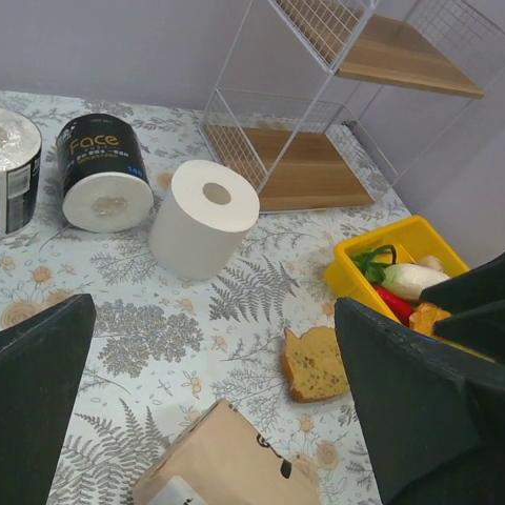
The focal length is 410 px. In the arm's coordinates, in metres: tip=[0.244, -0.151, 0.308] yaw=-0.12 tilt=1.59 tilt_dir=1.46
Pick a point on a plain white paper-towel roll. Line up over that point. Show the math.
Plain white paper-towel roll: at (209, 209)
Spot straight below the gripper: (82, 480)
Offset right in the picture ≈ 0.066 m
Offset up in the picture ≈ 0.254 m
Picture right, in the arm's axes = (cos(yaw), sin(yaw)) = (cos(-0.12), sin(-0.12)) = (0.993, -0.120)
Picture up, in the arm's axes = (-sin(yaw), cos(yaw)) = (0.120, 0.993)
Move = offset right × picture right + offset up × picture up = 0.066 × (0.993, -0.120) + 0.254 × (0.120, 0.993) = (0.096, 0.244) m
Goal = tip + move = (0.244, -0.151) + (0.096, 0.244) = (0.340, 0.093) m
Distance to move = √(0.096² + 0.244²) = 0.262 m
Lined up before moving (within 0.02 m)? 0.262 ≥ 0.02, so no
